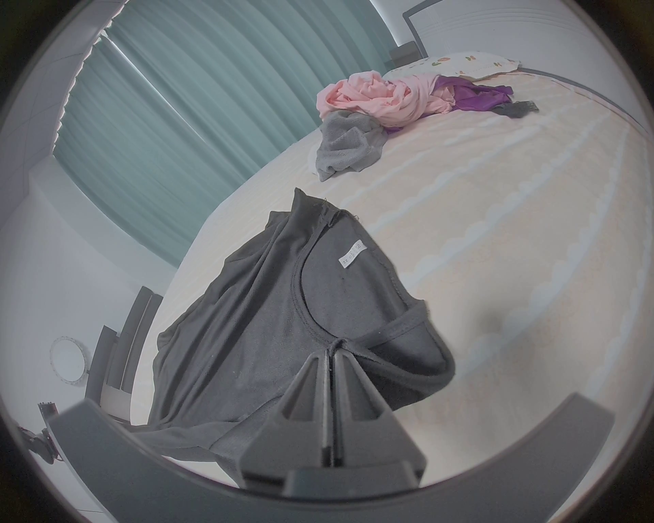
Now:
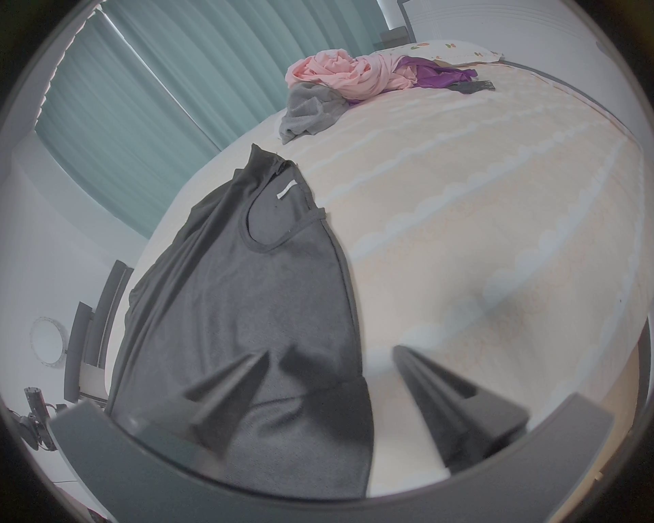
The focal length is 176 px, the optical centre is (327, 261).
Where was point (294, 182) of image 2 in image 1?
[362, 245]
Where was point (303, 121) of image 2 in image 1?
[346, 157]
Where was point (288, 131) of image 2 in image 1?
[329, 168]
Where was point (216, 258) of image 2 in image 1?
[269, 339]
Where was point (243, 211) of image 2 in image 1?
[293, 274]
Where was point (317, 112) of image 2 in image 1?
[360, 145]
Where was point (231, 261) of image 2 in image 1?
[292, 350]
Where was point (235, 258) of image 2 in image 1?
[298, 347]
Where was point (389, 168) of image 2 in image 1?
[483, 235]
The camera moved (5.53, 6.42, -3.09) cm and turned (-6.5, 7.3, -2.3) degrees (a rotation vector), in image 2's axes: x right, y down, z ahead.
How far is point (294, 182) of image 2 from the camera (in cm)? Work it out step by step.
Match in image 1: (362, 245)
Lens distortion: small
Without the rotation = (362, 245) rotated by (6.5, -7.3, 2.3) degrees = (341, 226)
Shift in x = 341 − 294 = 47 px
Pixels from centre = 341 − 327 = 14 px
Depth = (focal length × move right − pixels from centre × move ahead) / shift = (176 × 5.53 − 14 × (-3.09)) / 47 = (973.28 − (-43.26)) / 47 = 1016.54 / 47 = 21.6 cm
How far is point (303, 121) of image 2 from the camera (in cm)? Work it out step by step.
Match in image 1: (346, 157)
Lens distortion: too large to triangulate
Estimated depth ≈ 29.7 cm
